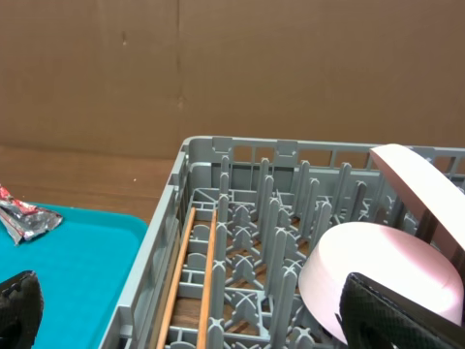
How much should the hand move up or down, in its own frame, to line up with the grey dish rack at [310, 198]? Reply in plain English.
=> The gripper's vertical error to the grey dish rack at [310, 198], expressed in its own frame, is 12.2 cm down.
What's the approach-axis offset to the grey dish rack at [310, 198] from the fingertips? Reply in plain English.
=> Depth-wise, along the approach, the grey dish rack at [310, 198] lies in front of the fingers by 27.7 cm.
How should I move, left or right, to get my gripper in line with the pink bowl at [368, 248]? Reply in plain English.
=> From the hand's current position, the pink bowl at [368, 248] is to the right.
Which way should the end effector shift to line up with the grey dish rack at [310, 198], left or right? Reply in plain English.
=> In the photo, the grey dish rack at [310, 198] is found to the right of the gripper.
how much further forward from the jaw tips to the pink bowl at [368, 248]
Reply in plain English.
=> Along where the gripper points, the separation between its tips and the pink bowl at [368, 248] is 13.4 cm.
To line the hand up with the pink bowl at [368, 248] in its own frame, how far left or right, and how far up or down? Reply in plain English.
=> To center the pink bowl at [368, 248] on the tool axis, the gripper moves 14.4 cm right and 8.9 cm down.
